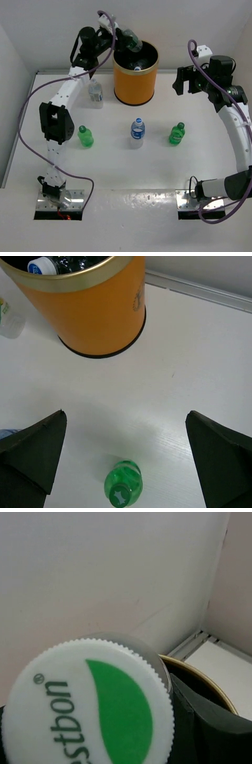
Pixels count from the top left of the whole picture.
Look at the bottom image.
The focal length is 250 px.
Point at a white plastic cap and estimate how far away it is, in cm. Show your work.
Position in the image: (89, 717)
Edges: (2, 716), (173, 716)
Apparent span = 173 - 2 = 171 px
Physical span ≈ 4.6 cm
Depth = focal length × physical span / apparent span = 250 × 4.6 / 171 = 6.7 cm
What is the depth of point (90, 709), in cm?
6.5
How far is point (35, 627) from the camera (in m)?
0.365
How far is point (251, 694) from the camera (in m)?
0.615
